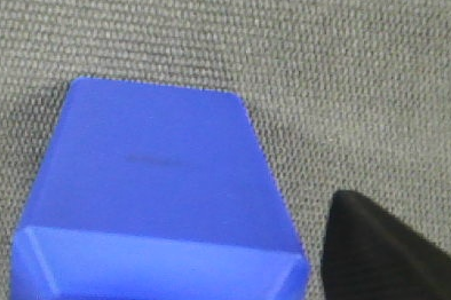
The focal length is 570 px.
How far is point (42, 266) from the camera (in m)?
0.08
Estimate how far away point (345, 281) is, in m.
0.11
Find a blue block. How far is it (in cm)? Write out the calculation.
Location: (159, 267)
Edge pixels: (17, 228), (297, 239)
Size in the image = sqrt((297 - 17)^2 + (239 - 228)^2) = 280 px
True size ≈ 4.2 cm
Depth = focal length * true size / size in the image = 570 * 4.2 / 280 = 8.6 cm
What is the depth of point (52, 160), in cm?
10.2
